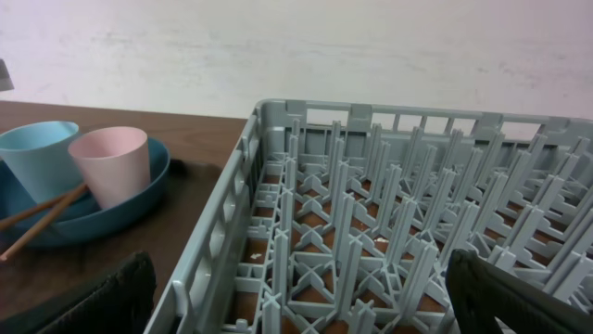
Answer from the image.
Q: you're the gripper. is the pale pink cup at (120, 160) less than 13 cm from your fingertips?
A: no
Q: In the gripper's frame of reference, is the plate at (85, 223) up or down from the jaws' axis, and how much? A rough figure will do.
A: Go 10 cm down.
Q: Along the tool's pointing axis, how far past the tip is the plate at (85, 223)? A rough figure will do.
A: I'd say 16 cm.
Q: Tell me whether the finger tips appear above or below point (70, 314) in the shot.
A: In the shot, the finger tips are above point (70, 314).
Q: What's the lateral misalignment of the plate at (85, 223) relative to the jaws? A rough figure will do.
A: I'd say 20 cm to the left.
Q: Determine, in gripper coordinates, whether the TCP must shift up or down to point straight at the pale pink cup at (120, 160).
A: It's down in the gripper's frame.
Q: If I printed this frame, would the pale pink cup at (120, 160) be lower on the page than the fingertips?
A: No.
